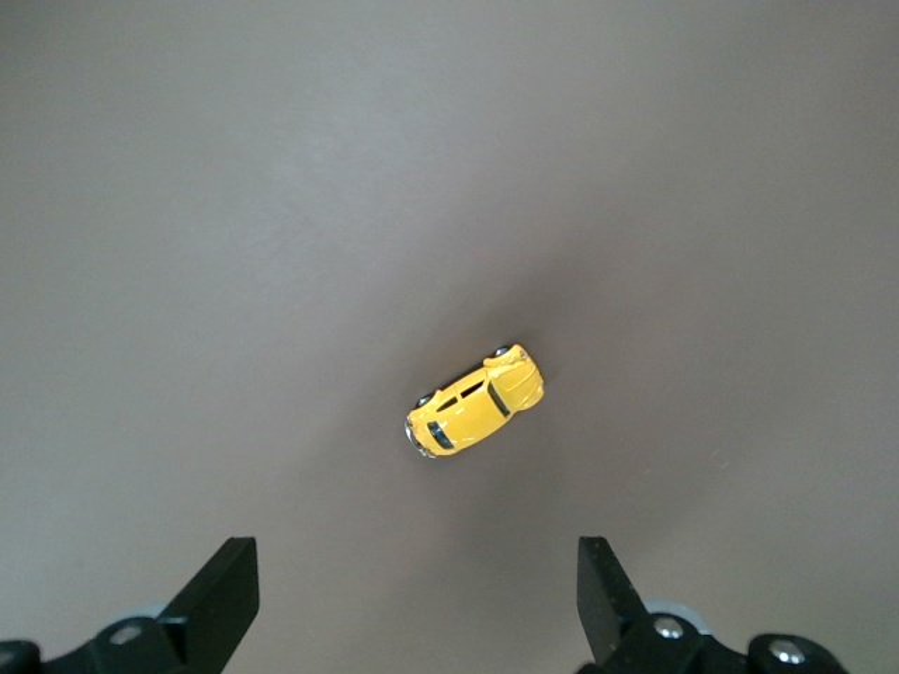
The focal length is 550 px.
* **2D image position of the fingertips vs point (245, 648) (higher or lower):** higher
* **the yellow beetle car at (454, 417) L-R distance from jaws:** 1.0 centimeters to the right
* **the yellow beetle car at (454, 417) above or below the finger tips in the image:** above
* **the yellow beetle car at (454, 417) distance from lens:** 39.8 centimeters
